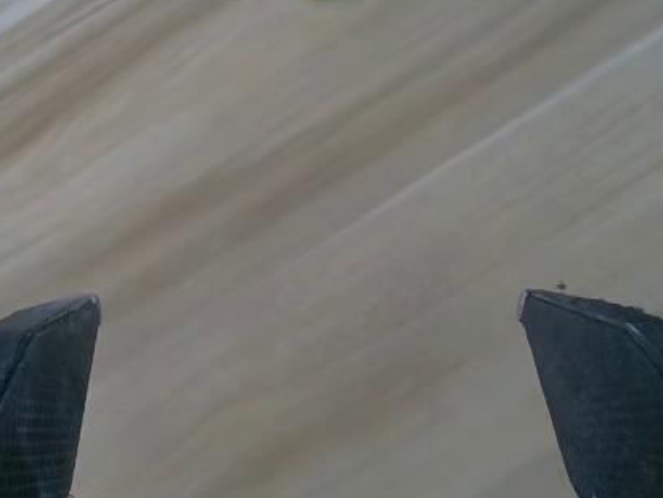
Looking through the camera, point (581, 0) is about 24.4 centimeters away.
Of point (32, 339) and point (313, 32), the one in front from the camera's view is point (32, 339).
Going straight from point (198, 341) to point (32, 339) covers 14.3 centimeters.
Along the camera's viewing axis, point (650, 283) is 21.6 centimeters out.
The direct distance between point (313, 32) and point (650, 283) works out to 14.7 centimeters.
